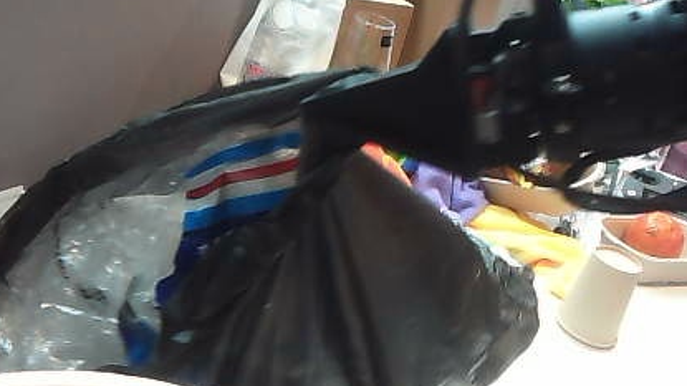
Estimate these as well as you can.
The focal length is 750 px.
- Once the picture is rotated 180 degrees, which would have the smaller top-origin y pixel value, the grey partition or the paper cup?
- the paper cup
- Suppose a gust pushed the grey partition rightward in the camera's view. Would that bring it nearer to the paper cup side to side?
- yes
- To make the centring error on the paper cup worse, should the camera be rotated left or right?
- left
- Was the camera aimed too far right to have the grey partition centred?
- yes
